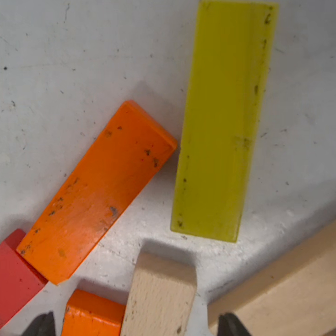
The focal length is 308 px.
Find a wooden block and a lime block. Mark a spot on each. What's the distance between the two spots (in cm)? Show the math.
Wooden block: at (156, 333), depth ≈ 14.4 cm
Lime block: at (225, 118), depth ≈ 12.1 cm
Gap in the image plane ≈ 9.4 cm
Depth gap = 14.4 − 12.1 = 2.3 cm
Straight-line distance = √(gap in the image plane² + depth gap²) = √(9.4² + 2.3²) = 9.7 cm
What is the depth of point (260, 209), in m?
0.139
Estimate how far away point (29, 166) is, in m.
0.156
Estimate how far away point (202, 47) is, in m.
0.118
